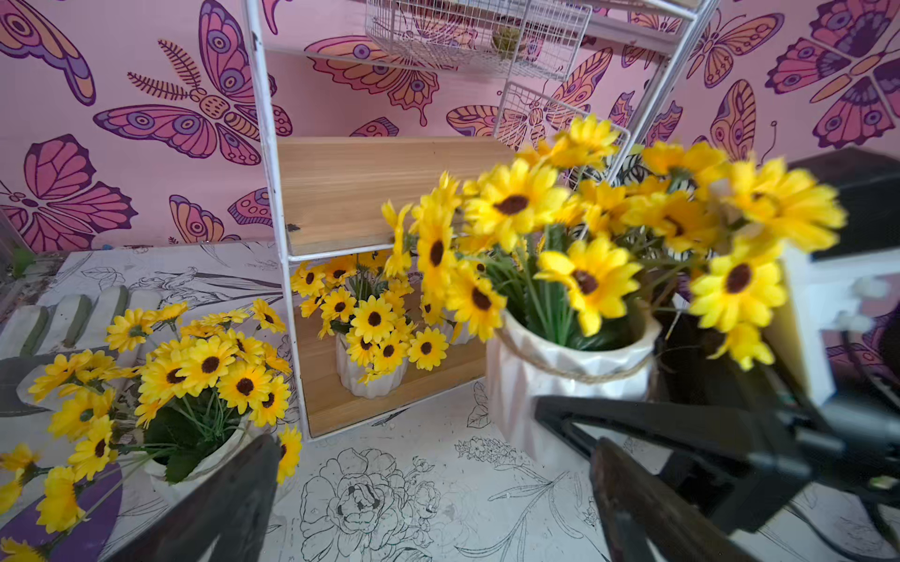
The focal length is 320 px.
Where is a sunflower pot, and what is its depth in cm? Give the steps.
Position in the image: (532, 367)
Endpoints: (487, 390), (647, 386)
Apparent size = sqrt((647 - 487)^2 + (390 - 386)^2) = 160 px
True size: about 8.1 cm
Depth = focal length * true size / apparent size = 320 * 8.1 / 160 = 16.2 cm
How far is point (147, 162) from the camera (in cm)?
49.0
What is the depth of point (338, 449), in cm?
35.2
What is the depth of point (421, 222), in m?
0.151
